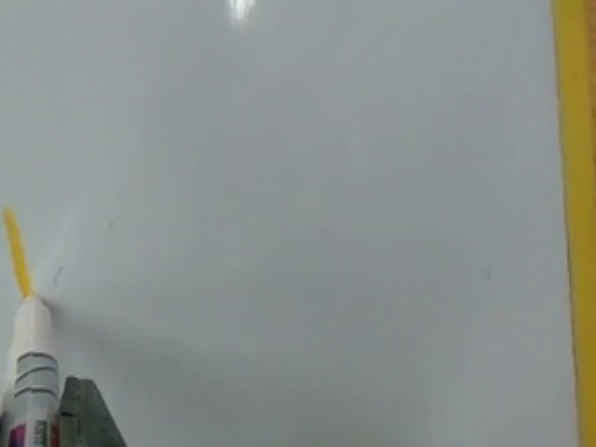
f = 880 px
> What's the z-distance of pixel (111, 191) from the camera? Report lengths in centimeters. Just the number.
17.5
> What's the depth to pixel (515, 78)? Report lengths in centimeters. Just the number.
17.7
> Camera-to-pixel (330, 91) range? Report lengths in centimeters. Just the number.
17.4
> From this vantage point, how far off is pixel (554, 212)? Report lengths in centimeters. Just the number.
18.5
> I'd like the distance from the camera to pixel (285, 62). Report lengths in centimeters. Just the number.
17.1
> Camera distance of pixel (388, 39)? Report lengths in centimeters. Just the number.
17.2
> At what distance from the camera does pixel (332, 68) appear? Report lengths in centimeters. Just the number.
17.3
